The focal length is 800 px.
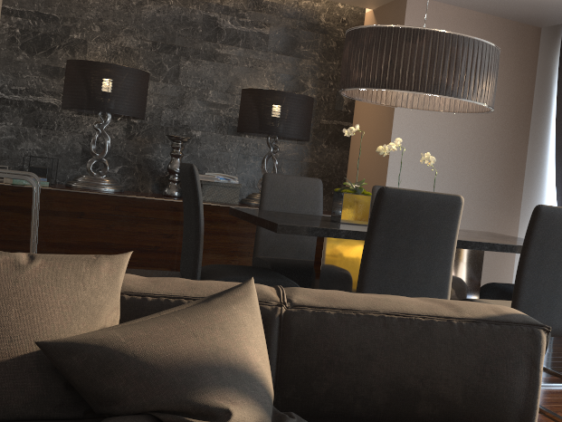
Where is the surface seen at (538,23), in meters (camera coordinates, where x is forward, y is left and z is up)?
(6.52, -2.18, 1.60)

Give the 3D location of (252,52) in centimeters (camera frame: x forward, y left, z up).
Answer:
(692, 23, 135)

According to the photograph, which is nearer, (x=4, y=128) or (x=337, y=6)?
(x=4, y=128)

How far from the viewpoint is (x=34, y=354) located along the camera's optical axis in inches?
65.3

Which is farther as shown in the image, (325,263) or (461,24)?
(461,24)

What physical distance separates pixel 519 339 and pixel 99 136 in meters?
4.87

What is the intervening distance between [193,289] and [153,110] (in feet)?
16.2

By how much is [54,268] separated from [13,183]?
4.29 m

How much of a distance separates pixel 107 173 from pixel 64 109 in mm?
577

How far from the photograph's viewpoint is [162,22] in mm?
6722

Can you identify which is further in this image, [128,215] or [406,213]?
[128,215]

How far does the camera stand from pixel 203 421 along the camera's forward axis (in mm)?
1542

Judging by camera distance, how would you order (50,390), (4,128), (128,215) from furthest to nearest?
(4,128) > (128,215) > (50,390)

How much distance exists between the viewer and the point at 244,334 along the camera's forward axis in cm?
177

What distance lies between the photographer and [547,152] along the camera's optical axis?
22.2 ft

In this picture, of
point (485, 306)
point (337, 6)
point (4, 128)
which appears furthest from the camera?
point (337, 6)

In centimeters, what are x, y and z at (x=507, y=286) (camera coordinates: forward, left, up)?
(428, -124, -42)

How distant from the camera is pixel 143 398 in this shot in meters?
1.57

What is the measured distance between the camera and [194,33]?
6792 millimetres

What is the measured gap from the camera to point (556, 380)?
4.25m

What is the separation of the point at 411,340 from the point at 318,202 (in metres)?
2.95

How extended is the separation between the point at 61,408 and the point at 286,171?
548cm

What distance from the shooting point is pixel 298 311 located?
194cm
